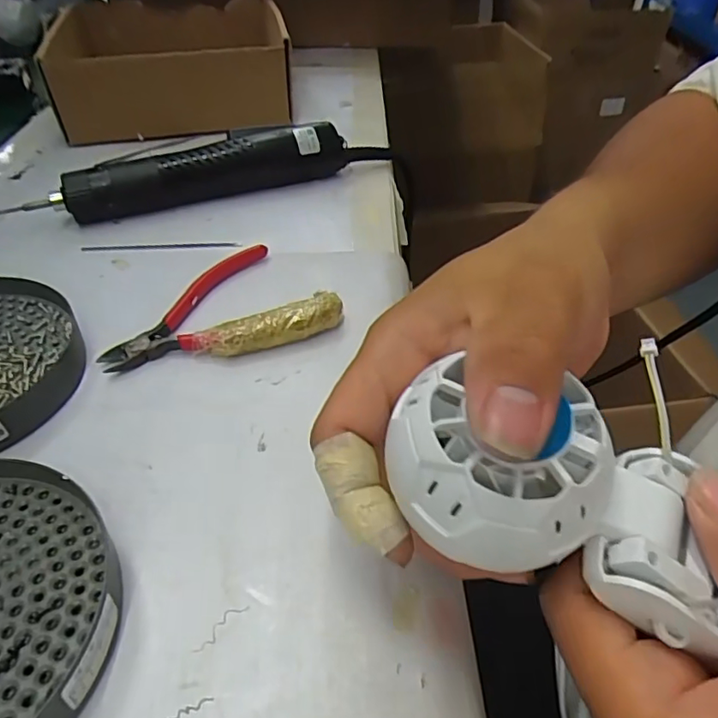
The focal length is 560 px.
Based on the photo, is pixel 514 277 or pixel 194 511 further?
pixel 194 511

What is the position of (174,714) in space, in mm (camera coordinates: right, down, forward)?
(-56, 107, 168)

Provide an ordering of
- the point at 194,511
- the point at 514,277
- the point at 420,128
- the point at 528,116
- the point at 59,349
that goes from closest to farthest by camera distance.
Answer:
the point at 514,277 → the point at 194,511 → the point at 59,349 → the point at 420,128 → the point at 528,116

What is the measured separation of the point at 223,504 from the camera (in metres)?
0.22

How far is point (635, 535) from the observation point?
0.488 feet

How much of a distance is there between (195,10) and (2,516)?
0.55 metres

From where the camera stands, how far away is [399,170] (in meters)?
1.26

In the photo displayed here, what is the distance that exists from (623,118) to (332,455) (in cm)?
211.8

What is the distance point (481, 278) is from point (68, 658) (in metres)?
0.17

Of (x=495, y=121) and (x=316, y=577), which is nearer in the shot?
(x=316, y=577)

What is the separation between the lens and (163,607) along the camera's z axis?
0.627ft

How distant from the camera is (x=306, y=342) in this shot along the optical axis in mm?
289

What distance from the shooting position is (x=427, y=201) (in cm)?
138.4

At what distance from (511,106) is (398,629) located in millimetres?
1307

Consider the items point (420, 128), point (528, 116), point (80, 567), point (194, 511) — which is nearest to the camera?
point (80, 567)

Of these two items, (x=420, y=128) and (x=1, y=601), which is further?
(x=420, y=128)

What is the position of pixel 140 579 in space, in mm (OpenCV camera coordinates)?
(-78, 78, 198)

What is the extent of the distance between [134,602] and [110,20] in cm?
59.0

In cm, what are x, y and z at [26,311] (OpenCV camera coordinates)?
(-17.6, -2.5, 29.0)

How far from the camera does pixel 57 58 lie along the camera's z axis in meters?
0.42

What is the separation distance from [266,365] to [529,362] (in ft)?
0.55

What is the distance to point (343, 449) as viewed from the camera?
0.17 m

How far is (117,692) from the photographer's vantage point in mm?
173
